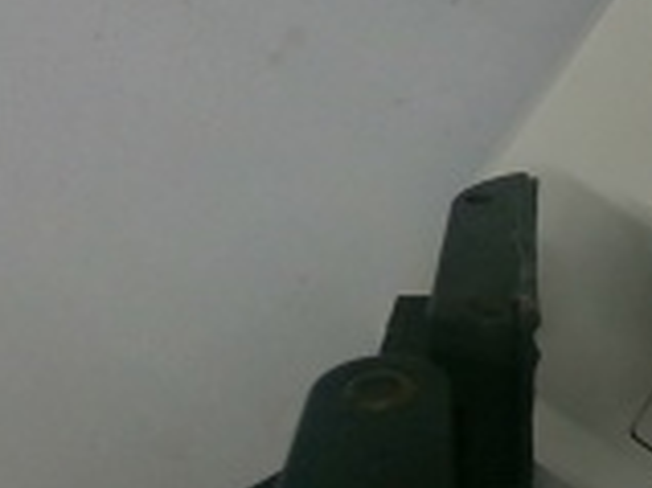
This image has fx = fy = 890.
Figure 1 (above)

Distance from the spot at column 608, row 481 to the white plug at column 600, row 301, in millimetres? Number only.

22

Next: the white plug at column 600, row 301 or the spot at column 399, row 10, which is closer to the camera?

white plug at column 600, row 301

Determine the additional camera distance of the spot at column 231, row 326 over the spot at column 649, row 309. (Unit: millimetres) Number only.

34

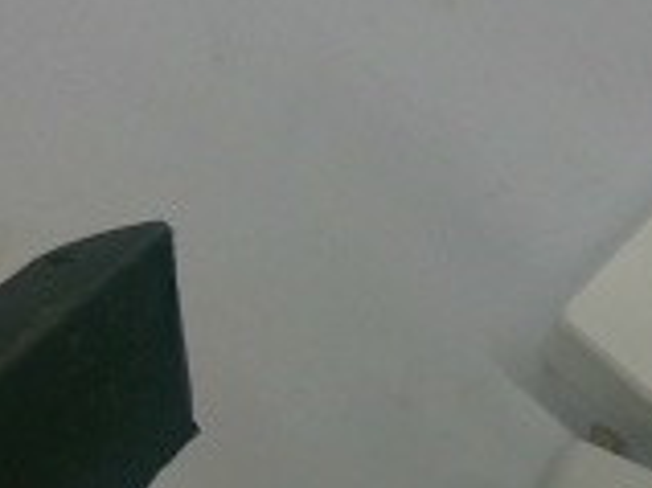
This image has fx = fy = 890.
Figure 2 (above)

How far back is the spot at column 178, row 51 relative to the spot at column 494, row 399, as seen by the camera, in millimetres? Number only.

52

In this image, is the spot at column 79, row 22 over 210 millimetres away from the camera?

yes

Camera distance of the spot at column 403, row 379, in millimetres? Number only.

213

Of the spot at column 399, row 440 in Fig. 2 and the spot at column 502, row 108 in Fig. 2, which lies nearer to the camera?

spot at column 399, row 440 in Fig. 2

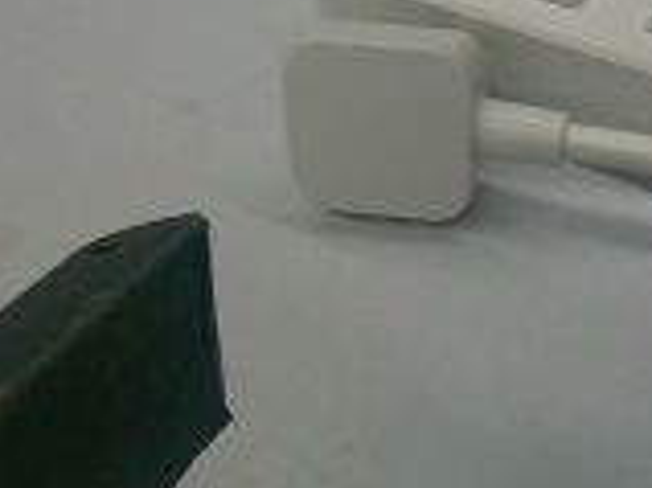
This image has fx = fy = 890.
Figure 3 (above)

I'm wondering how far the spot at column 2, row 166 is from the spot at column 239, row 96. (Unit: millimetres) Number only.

53

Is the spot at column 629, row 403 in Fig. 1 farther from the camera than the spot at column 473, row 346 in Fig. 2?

no

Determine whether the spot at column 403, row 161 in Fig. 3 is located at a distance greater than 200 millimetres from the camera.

no

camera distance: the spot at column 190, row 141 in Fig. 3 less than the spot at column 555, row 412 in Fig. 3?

no

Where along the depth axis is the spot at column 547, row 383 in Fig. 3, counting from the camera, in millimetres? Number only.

156

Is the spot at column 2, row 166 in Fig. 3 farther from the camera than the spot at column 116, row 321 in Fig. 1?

yes

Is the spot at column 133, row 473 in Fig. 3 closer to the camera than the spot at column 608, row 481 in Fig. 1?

yes

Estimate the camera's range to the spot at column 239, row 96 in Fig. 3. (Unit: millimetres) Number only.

213

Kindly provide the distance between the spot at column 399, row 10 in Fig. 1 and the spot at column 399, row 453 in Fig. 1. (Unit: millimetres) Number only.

91

